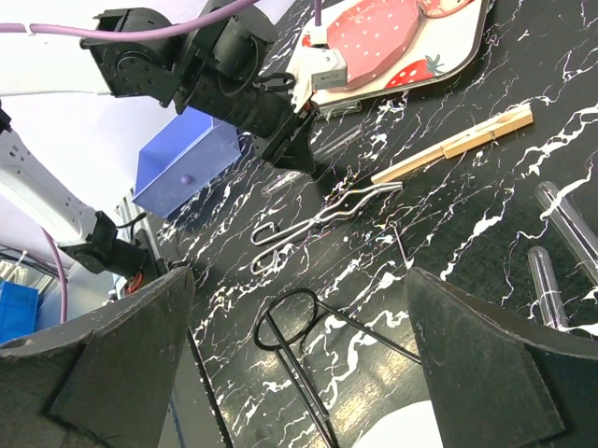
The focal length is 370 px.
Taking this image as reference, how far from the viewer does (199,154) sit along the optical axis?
0.657m

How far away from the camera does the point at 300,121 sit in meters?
0.431

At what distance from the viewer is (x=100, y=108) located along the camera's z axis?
0.806 metres

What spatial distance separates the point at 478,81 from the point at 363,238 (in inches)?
9.05

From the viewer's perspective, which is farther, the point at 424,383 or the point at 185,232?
the point at 185,232

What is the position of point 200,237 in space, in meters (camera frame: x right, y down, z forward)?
(-0.178, 0.017, 0.639)

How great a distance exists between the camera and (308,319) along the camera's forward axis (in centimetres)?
42.3

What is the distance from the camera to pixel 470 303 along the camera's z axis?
0.330 ft

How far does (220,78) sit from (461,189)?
0.274 meters

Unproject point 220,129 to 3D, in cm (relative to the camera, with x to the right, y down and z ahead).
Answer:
(-14.8, -17.9, 66.4)

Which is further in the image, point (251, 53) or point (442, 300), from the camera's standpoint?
point (251, 53)

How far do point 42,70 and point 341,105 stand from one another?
1.230 feet

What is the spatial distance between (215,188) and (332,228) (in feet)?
1.000

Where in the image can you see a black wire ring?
[299,327]

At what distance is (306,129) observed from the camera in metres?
0.447

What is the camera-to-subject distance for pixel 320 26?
39.3 centimetres

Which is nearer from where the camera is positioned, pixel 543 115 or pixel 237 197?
pixel 543 115

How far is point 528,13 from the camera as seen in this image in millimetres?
428
